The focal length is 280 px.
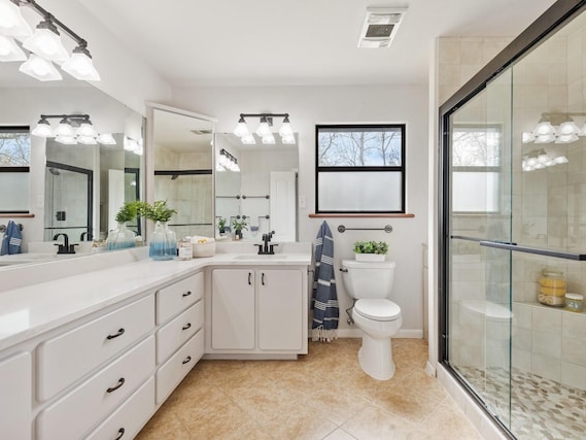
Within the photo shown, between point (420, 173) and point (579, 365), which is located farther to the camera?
point (420, 173)

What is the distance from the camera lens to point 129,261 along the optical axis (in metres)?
2.14

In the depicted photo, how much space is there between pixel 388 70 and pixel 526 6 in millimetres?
948

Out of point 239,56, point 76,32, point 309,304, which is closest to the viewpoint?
point 76,32

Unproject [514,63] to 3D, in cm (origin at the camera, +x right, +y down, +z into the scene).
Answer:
(110, -77, 133)

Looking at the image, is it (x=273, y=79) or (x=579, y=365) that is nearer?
(x=579, y=365)

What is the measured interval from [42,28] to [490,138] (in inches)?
94.9

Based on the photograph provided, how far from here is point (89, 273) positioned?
69.0 inches

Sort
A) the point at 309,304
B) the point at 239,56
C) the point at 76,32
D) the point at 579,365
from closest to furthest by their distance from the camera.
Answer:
the point at 579,365
the point at 76,32
the point at 239,56
the point at 309,304

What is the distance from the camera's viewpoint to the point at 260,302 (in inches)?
84.7

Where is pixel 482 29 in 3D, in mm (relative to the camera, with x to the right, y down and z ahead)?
(1305, -1310, 1862)

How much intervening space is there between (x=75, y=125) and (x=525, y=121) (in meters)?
2.61

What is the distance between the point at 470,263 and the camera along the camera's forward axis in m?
1.76

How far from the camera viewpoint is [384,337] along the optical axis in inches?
76.7

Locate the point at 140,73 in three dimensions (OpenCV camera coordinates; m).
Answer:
(-1.22, -1.18, 2.32)

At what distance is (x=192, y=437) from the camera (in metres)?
1.46

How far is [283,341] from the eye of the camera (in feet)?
7.05

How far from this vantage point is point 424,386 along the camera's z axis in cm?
184

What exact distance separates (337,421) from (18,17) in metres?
2.44

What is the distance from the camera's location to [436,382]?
6.19ft

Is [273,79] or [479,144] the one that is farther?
[273,79]

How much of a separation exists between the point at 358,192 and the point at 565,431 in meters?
2.09

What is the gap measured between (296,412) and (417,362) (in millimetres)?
1104
